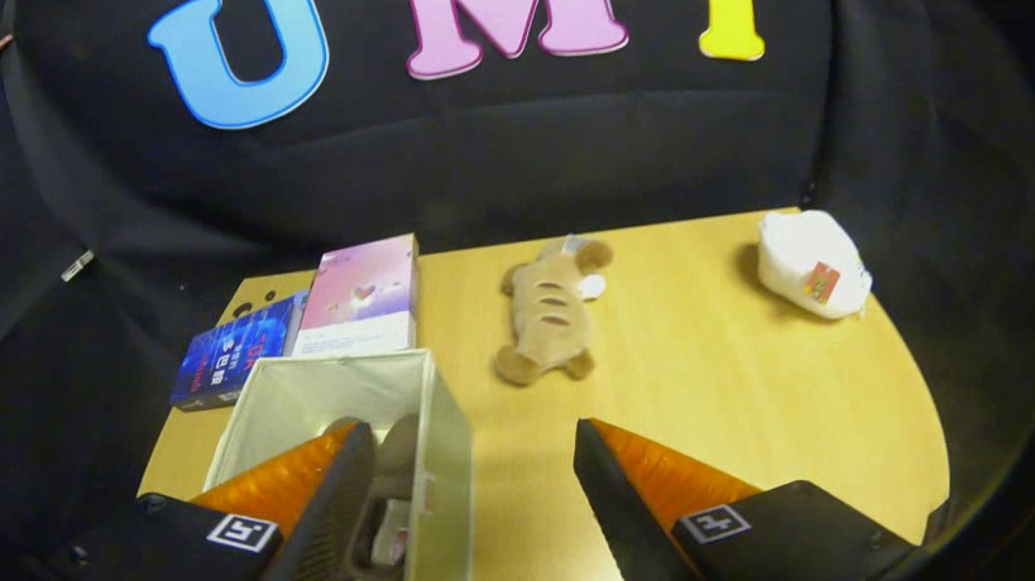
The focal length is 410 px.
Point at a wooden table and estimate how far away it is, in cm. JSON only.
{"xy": [731, 403], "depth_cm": 39.1}
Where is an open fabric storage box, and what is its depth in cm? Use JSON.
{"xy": [446, 454], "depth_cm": 32.1}
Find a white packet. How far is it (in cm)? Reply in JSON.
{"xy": [809, 264], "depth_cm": 39.9}
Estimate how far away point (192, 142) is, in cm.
61.0
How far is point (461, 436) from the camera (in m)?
0.393
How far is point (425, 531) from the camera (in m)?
0.227
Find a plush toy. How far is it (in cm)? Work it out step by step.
Location: (551, 312)
Endpoints: (510, 305), (589, 318)
Size in the image = sqrt((589 - 510)**2 + (318 - 305)**2) = 80 px
Real size ~ 10.2 cm
Depth = focal length * real size / size in the image = 410 * 10.2 / 80 = 52.3 cm
